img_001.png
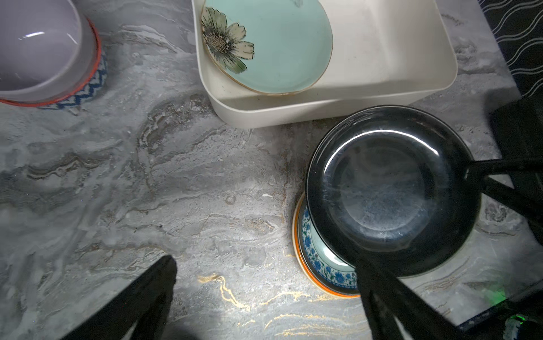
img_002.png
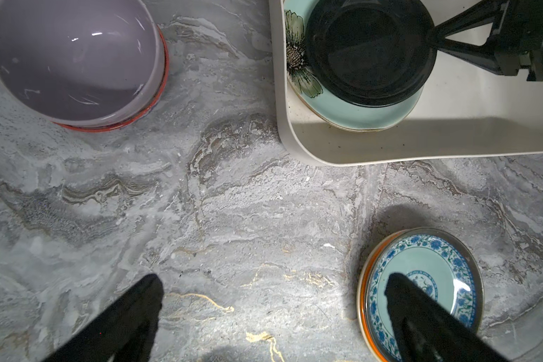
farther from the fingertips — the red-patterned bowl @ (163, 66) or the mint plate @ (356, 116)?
mint plate

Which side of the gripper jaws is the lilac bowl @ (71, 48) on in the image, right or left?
left

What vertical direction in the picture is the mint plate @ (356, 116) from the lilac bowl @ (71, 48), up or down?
down

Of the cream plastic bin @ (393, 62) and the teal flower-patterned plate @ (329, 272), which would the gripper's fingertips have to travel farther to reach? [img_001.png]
cream plastic bin

